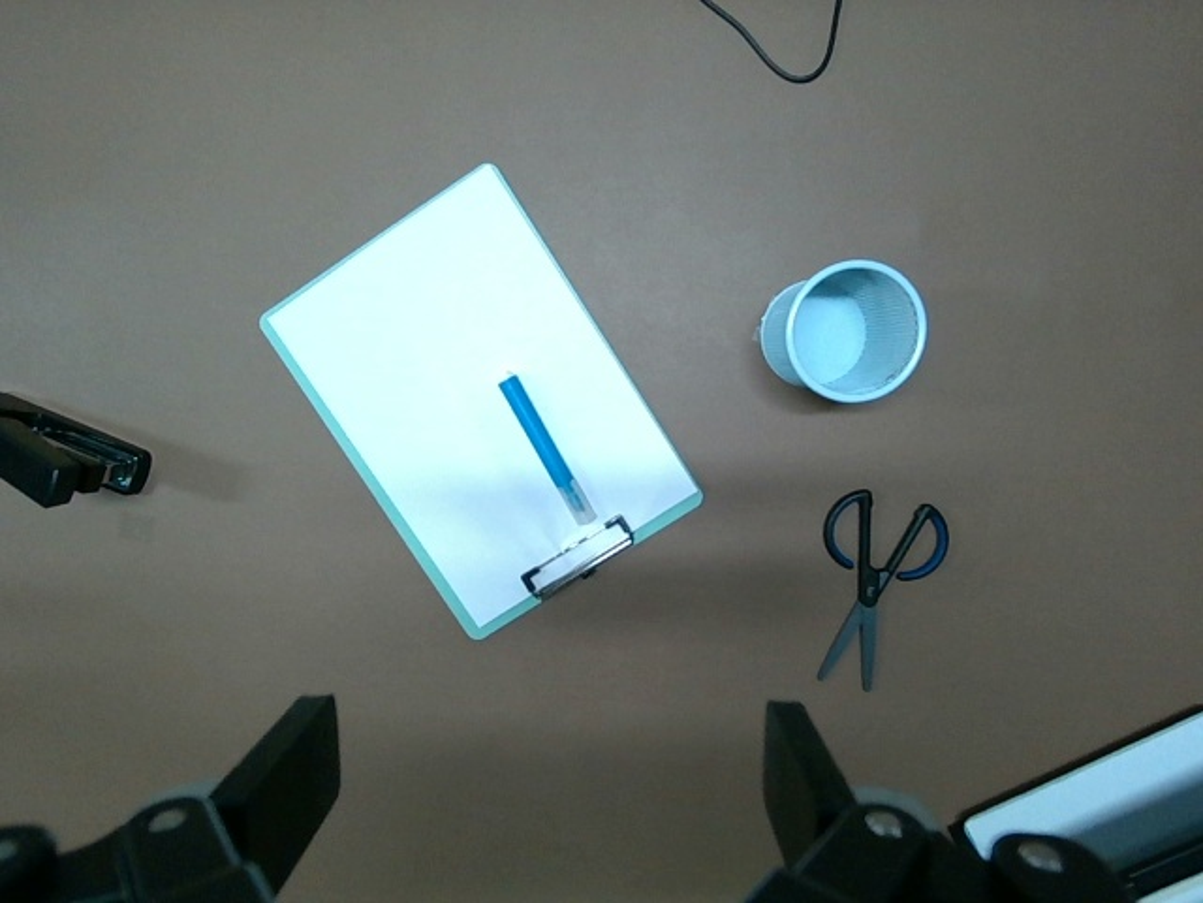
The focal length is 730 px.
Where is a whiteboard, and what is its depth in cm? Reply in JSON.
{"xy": [399, 343], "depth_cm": 56.8}
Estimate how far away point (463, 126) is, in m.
0.550
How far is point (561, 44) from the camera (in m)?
0.541
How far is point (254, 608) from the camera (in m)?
0.598
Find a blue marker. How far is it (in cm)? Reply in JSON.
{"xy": [519, 403], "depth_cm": 55.6}
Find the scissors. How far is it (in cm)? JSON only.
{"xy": [871, 578], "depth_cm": 57.6}
